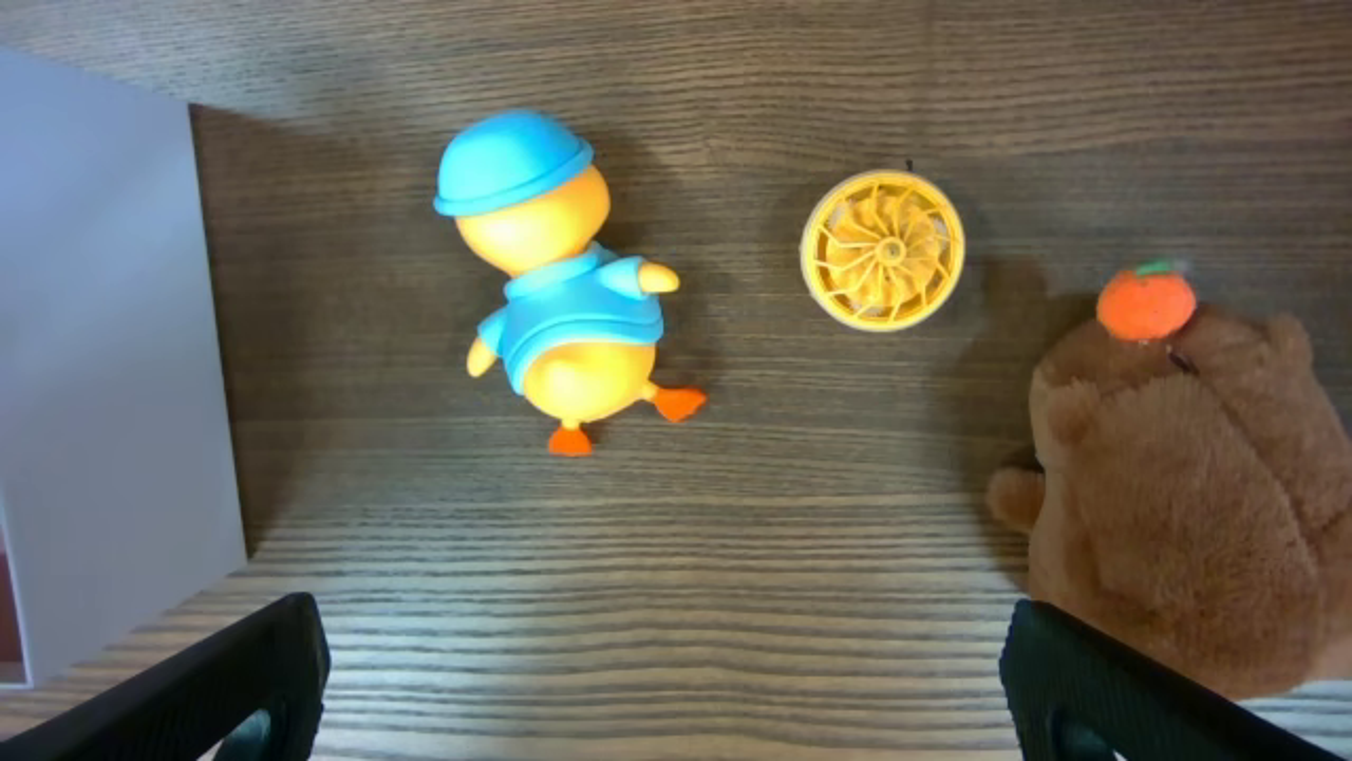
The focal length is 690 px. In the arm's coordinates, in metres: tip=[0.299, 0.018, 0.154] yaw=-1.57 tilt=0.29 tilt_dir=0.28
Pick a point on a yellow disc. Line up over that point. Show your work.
Yellow disc: pixel (884, 244)
Going straight down, the gripper lands at: (708, 407)
Gap right in the picture ≈ 0.056 m
Gap up in the picture ≈ 0.059 m
Picture right, in the arm's axes = (cos(yaw), sin(yaw)) = (cos(-1.57), sin(-1.57)) = (0.001, -1.000)
Picture up, in the arm's axes = (-sin(yaw), cos(yaw)) = (1.000, 0.001)
Move = gap right × picture right + gap up × picture up = 0.056 × (0.001, -1.000) + 0.059 × (1.000, 0.001) = (0.059, -0.056) m
New position = tip + move = (0.299, 0.018) + (0.059, -0.056) = (0.358, -0.038) m
Distance to move = √(0.059² + (-0.056)²) = 0.081 m
Lined up before the move (within 0.02 m)? 0.081 ≥ 0.02, so no
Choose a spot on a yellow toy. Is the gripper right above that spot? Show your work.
Yellow toy: pixel (575, 330)
Going straight down, the gripper lands at: (708, 407)
Gap right in the picture ≈ -0.040 m
Gap up in the picture ≈ 0.031 m
Picture right, in the arm's axes = (cos(yaw), sin(yaw)) = (cos(-1.57), sin(-1.57)) = (0.001, -1.000)
Picture up, in the arm's axes = (-sin(yaw), cos(yaw)) = (1.000, 0.001)
Move = gap right × picture right + gap up × picture up = -0.040 × (0.001, -1.000) + 0.031 × (1.000, 0.001) = (0.031, 0.040) m
New position = tip + move = (0.299, 0.018) + (0.031, 0.040) = (0.330, 0.058) m
Distance to move = √(0.031² + 0.040²) = 0.051 m
Lined up (within 0.02 m)? 0.051 ≥ 0.02, so no
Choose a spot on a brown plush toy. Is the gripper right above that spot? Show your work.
Brown plush toy: pixel (1179, 508)
Going straight down, the gripper lands at: (708, 407)
Gap right in the picture ≈ 0.125 m
Gap up in the picture ≈ -0.010 m
Picture right, in the arm's axes = (cos(yaw), sin(yaw)) = (cos(-1.57), sin(-1.57)) = (0.001, -1.000)
Picture up, in the arm's axes = (-sin(yaw), cos(yaw)) = (1.000, 0.001)
Move = gap right × picture right + gap up × picture up = 0.125 × (0.001, -1.000) + (-0.010) × (1.000, 0.001) = (-0.010, -0.125) m
New position = tip + move = (0.299, 0.018) + (-0.010, -0.125) = (0.289, -0.107) m
Distance to move = √((-0.010)² + (-0.125)²) = 0.125 m
Lined up (within 0.02 m)? 0.125 ≥ 0.02, so no
